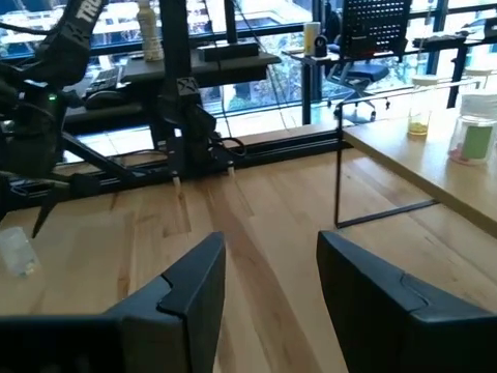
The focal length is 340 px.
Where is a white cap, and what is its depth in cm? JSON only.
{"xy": [480, 102], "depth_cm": 28.3}
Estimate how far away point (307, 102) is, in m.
2.682
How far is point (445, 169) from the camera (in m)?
0.301
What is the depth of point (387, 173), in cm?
60.9
